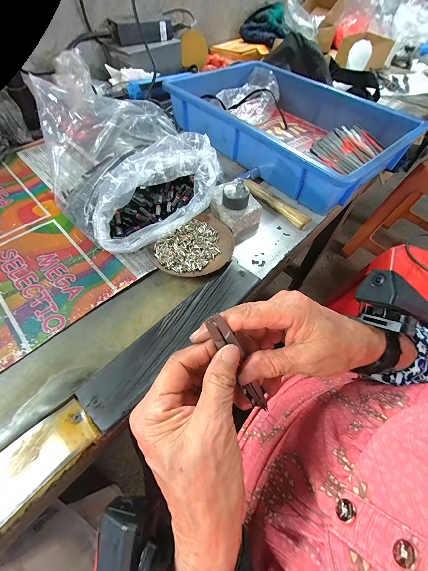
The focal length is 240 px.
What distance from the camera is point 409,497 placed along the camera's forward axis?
0.475 feet

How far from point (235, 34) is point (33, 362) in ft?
3.48

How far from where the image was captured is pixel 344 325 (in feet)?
0.60

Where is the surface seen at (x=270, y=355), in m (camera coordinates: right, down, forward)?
(0.043, 0.053, 0.180)

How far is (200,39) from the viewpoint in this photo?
1.937 ft

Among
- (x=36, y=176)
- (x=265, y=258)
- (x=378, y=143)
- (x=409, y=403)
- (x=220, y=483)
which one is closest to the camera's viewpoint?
(x=220, y=483)

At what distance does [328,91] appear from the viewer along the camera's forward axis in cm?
50.9

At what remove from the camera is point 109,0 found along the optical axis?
49.7 centimetres

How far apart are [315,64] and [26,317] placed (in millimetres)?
793

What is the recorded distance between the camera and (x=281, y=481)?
21.1 cm

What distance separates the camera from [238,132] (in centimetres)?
40.4

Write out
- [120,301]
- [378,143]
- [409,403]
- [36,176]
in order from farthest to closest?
[378,143] → [36,176] → [120,301] → [409,403]

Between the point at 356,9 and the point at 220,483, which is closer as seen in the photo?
the point at 220,483

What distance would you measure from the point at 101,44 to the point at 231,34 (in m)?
0.47

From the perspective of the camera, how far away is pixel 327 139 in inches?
17.71

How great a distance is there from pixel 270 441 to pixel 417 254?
55.2cm

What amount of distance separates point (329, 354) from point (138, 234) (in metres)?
0.26

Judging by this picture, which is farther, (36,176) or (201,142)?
(36,176)

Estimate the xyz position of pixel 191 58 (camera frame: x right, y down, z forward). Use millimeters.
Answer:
(-57, -589, 616)

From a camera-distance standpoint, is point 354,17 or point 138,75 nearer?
point 138,75

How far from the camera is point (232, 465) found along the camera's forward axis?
0.451 feet

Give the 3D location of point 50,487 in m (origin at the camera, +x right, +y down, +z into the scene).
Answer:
(-0.133, 0.165, 0.193)

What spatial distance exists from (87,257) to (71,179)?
0.19m
